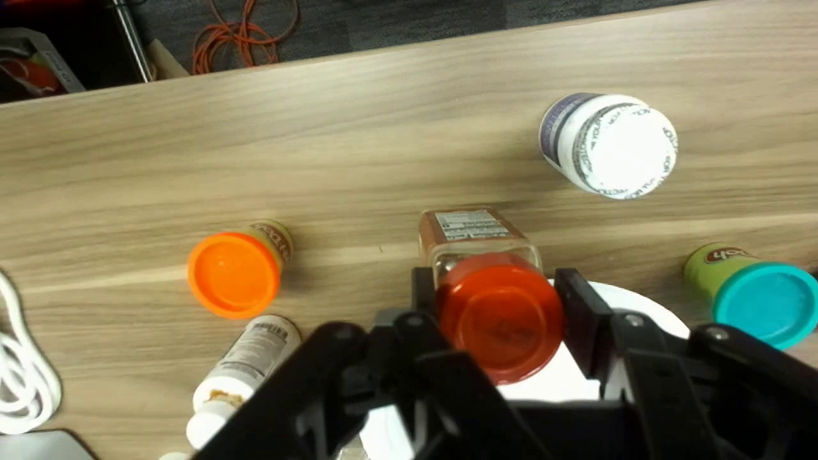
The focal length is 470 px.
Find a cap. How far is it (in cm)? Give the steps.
Position in the image: (498, 299)
Edge pixels: (455, 266), (549, 360)
Size in the image = √((549 − 455)² + (360 − 266)²) = 133 px
True size ≈ 4.3 cm
Distance = focal length × true size / size in the image = 470 × 4.3 / 133 = 15.2 cm
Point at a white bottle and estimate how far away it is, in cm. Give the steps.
Position in the image: (268, 340)
Edge pixels: (186, 426), (287, 320)
Size in the image = √((287 − 186)² + (426 − 320)²) = 146 px
True size ≈ 9.3 cm
Distance = focal length × true size / size in the image = 470 × 9.3 / 146 = 29.9 cm
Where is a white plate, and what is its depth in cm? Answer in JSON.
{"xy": [558, 384], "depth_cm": 32.8}
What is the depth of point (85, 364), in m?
0.358
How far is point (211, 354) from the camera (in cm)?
34.6
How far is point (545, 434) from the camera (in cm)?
8.7
